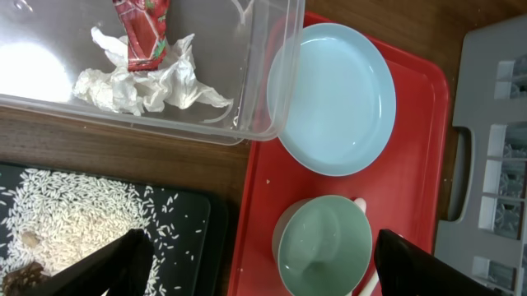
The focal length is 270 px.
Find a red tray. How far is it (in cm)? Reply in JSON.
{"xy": [396, 184], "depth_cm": 38.3}
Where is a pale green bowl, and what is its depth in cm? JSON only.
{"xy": [323, 243], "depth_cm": 33.4}
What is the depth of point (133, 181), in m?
0.259
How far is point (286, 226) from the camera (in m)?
0.281
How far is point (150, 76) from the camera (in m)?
0.212
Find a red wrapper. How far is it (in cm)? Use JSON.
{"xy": [142, 13], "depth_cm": 22.8}
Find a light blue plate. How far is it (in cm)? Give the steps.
Pixel: (335, 134)
Edge pixels: (326, 174), (358, 33)
Span in pixels = √((358 - 326)² + (174 - 33)²) = 145 px
Actual span ≈ 18.2 cm
Depth = focal length · actual span / span in pixels = 270 · 18.2 / 145 = 33.9 cm
